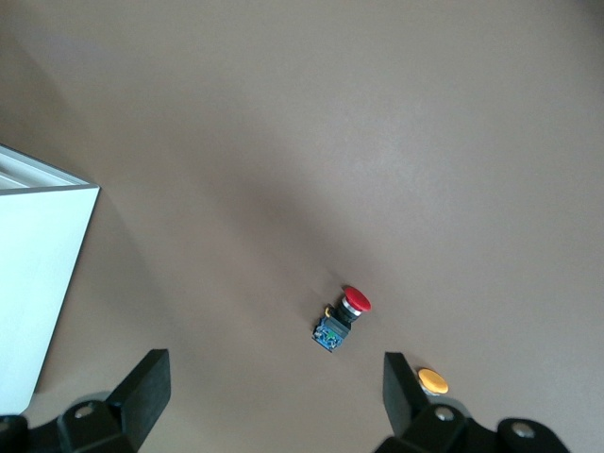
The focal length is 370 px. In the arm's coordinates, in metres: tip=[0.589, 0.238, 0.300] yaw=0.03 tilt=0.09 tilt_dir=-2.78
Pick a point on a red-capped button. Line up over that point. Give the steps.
Red-capped button: pixel (360, 302)
Spot straight below the gripper: (314, 240)
Error right in the image ~ 0.057 m
Error up in the image ~ -0.073 m
Image right, in the arm's axes = (cos(yaw), sin(yaw)) = (cos(0.03), sin(0.03)) = (1.000, 0.030)
Image up, in the arm's axes = (-sin(yaw), cos(yaw)) = (-0.030, 1.000)
Move = error right * image right + error up * image up = 0.057 * (1.000, 0.030) + (-0.073) * (-0.030, 1.000) = (0.059, -0.071) m
Goal = tip + move = (0.589, 0.238) + (0.059, -0.071) = (0.648, 0.167) m
Length of the move = sqrt(0.059**2 + (-0.071)**2) = 0.092 m
Lined up already (within 0.02 m)? 0.092 >= 0.02, so no
